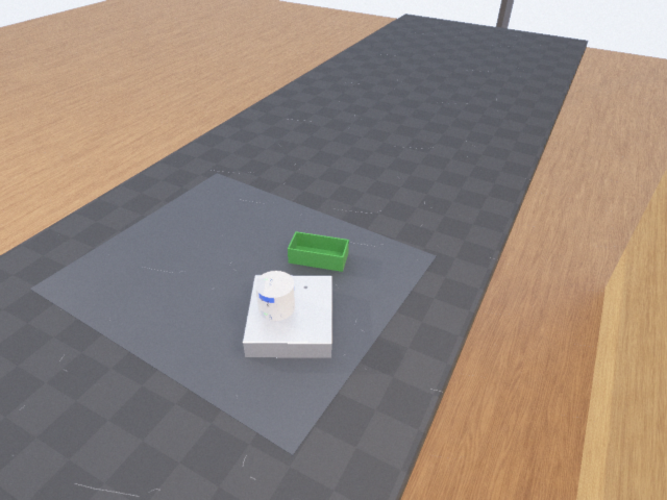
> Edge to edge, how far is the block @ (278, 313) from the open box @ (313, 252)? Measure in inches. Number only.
1.4
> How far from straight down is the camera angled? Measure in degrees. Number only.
51
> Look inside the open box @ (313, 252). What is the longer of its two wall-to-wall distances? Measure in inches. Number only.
2.7
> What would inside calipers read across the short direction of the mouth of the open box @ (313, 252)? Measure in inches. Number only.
1.3
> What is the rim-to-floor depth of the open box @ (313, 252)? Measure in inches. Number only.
0.9
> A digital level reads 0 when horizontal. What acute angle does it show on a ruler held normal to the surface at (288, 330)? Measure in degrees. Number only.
90
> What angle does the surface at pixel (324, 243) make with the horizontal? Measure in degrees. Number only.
89
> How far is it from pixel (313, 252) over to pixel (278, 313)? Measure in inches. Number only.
4.7
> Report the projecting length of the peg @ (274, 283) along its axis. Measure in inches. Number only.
1.4
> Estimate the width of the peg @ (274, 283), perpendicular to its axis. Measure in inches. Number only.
1.6
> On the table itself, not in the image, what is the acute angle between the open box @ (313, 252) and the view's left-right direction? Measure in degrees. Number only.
13
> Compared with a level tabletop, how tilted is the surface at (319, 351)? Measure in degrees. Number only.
90
